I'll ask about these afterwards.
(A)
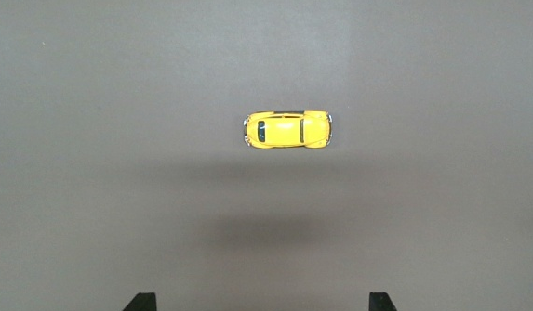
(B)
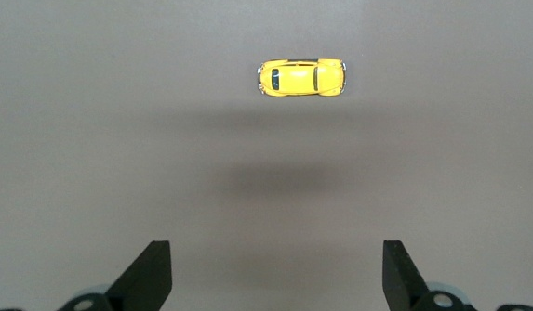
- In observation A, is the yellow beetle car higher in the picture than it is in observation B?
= no
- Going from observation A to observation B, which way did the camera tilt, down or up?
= down
